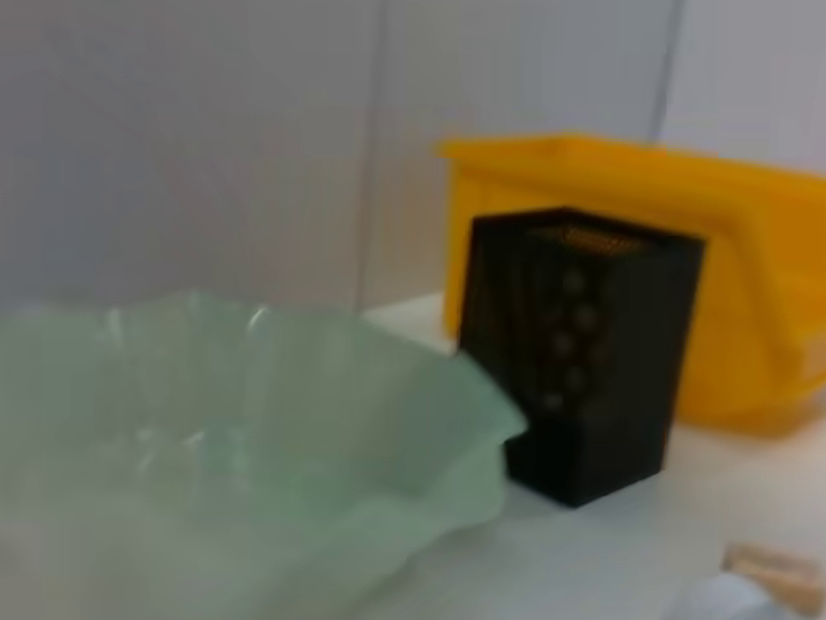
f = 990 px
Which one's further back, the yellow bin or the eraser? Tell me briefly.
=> The yellow bin is further away.
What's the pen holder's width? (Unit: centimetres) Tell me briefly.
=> I'd say 9.6 centimeters.
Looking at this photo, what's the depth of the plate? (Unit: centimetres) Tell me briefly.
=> The camera is 42.4 centimeters from the plate.
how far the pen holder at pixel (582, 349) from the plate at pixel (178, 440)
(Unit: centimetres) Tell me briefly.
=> Just about 17.3 centimeters.
